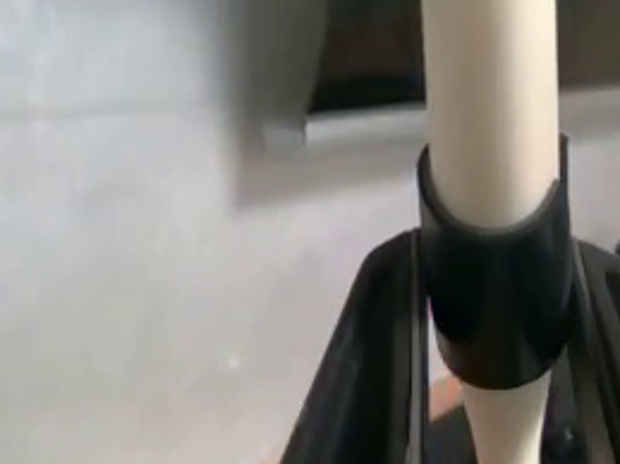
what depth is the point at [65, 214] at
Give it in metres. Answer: Approximately 0.569 m
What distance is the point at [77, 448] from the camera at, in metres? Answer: Approximately 0.615 m
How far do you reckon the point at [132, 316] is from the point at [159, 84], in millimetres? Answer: Approximately 175 mm
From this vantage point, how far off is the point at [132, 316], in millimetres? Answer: Approximately 622 mm
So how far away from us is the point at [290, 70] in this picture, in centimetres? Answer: Approximately 67.3 cm
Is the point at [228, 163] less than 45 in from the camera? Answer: Yes
